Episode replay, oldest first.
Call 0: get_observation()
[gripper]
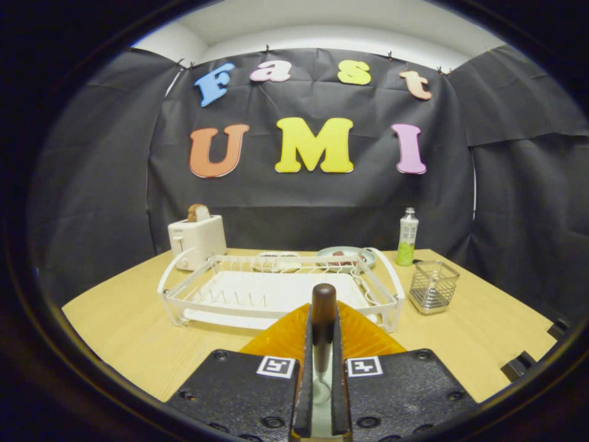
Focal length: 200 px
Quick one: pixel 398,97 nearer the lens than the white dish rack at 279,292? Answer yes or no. No
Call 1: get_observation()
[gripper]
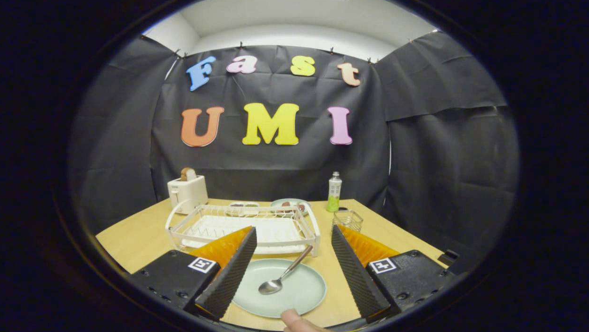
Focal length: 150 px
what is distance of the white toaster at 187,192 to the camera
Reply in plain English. Estimated at 19.7 inches.
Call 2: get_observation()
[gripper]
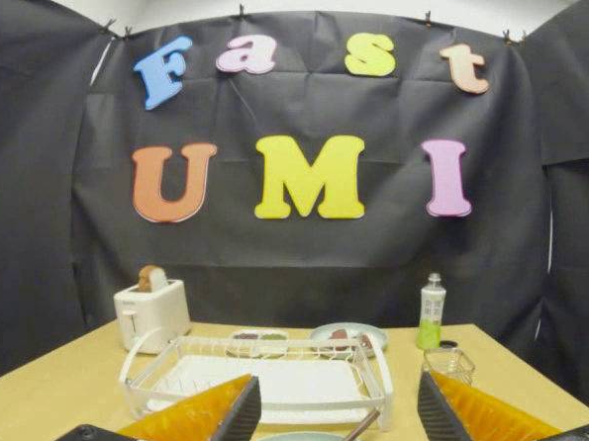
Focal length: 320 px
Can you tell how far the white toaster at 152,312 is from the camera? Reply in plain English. 25.0 inches or so.
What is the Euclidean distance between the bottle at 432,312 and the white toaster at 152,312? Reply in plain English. I'd say 25.2 inches.
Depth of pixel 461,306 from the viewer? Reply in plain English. Roughly 36.0 inches.
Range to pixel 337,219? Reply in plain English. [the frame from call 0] Maybe 32.7 inches.
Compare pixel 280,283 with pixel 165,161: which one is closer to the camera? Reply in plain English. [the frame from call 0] Looks like pixel 280,283.
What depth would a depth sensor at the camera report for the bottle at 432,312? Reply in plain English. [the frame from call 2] I'd estimate 25.9 inches.
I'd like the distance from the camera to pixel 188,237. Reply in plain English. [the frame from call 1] It's about 10.7 inches away.
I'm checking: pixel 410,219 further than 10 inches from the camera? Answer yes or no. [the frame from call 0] Yes
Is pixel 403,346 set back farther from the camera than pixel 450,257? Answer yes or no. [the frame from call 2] No
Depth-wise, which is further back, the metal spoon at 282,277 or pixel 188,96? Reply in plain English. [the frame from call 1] Looks like pixel 188,96.
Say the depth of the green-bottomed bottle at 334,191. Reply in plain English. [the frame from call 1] It's 25.9 inches away.
